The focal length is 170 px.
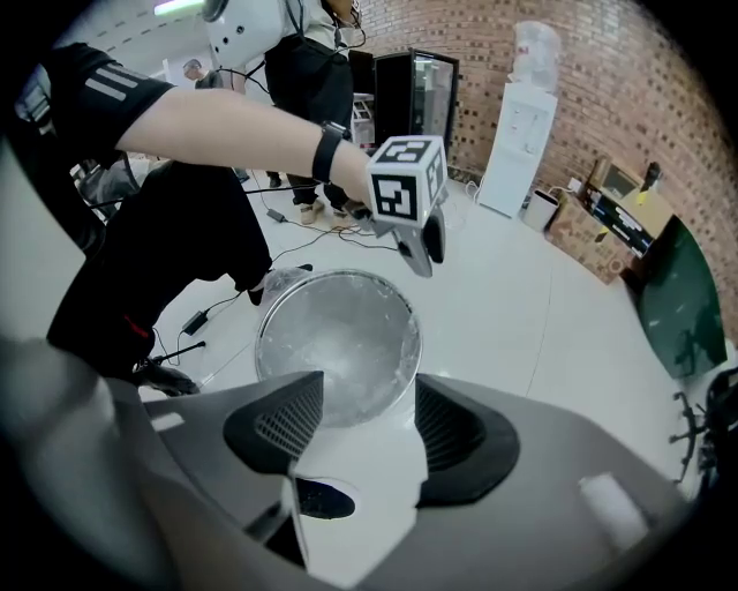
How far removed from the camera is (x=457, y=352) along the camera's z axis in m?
0.491

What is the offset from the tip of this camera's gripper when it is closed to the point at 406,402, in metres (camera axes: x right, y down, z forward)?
(0.106, 0.253, 0.310)

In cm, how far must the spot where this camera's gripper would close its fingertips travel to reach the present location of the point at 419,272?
20.0

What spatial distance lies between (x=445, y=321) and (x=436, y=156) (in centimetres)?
51.6

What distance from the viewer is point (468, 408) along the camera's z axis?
0.060 metres

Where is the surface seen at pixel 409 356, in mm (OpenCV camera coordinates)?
(54, 90, 222)

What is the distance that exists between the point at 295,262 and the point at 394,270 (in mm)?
459

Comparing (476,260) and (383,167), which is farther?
(476,260)

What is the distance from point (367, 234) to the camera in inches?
34.35

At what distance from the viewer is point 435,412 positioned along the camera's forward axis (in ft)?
0.273

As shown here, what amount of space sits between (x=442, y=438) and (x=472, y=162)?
6.130 ft

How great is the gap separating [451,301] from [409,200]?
535mm

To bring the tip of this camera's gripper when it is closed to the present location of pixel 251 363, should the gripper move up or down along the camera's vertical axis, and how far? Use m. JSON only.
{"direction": "down", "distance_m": 0.194}

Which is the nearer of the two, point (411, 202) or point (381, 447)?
point (411, 202)

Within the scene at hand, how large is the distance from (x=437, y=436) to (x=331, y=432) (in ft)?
1.431

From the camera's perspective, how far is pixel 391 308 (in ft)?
0.907

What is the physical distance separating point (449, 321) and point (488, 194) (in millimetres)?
1048

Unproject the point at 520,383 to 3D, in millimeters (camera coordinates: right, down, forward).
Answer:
(474, 297, 404)

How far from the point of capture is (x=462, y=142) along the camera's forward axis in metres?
1.137

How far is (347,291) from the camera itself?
1.005 feet

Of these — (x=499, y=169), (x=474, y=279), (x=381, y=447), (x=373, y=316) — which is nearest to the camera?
(x=373, y=316)

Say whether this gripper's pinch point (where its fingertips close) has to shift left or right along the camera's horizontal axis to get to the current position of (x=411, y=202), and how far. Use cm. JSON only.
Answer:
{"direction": "right", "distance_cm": 4.8}

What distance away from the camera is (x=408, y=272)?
0.699 metres

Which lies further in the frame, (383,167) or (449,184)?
(449,184)

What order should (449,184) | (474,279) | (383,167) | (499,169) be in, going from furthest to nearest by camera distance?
(449,184) > (499,169) > (474,279) > (383,167)

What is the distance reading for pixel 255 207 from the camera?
1.244 meters

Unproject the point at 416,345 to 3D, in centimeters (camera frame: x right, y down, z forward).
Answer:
(6.4, 7.6, 22.5)
